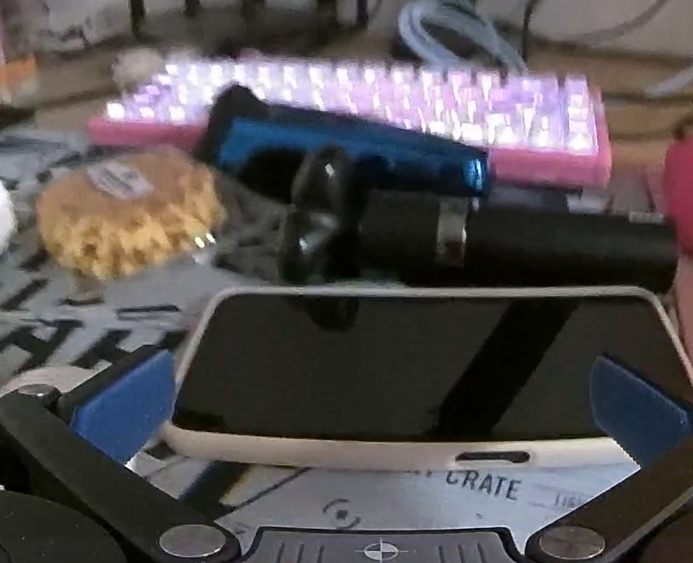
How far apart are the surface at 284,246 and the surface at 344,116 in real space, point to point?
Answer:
0.093m
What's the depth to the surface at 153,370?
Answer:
0.125m
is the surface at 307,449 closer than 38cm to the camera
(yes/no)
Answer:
yes
